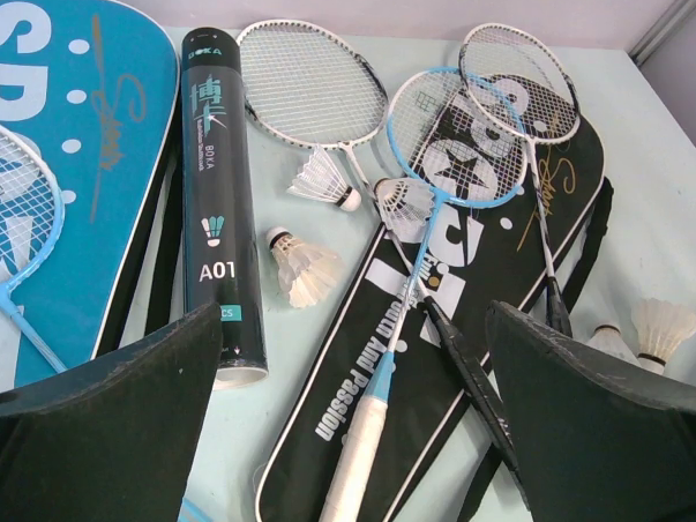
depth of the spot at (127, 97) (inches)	19.4
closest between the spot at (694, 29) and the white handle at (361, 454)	white handle at (361, 454)
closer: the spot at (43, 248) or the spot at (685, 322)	spot at (43, 248)
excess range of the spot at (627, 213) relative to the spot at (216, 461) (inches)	9.9
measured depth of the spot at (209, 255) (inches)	14.9
